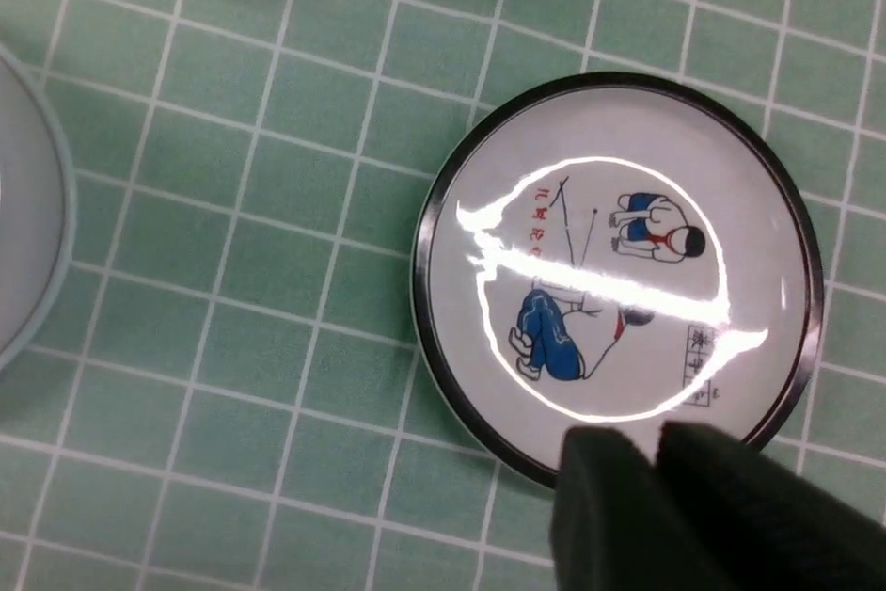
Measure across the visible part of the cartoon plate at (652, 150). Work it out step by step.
Real size ≈ 19.2 cm
Edges: (411, 308), (815, 236)
Size in the image = √((815 − 411)² + (308 − 236)²) = 410 px
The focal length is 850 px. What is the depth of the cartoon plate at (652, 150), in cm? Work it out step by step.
Depth = focal length × real size / size in the image = 850 × 19.2 / 410 = 39.8 cm
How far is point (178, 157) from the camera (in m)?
0.381
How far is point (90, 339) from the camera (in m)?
0.370
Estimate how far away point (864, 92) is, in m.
0.428
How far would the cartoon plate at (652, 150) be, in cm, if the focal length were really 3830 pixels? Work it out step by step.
Depth = focal length × real size / size in the image = 3830 × 19.2 / 410 = 179.4 cm
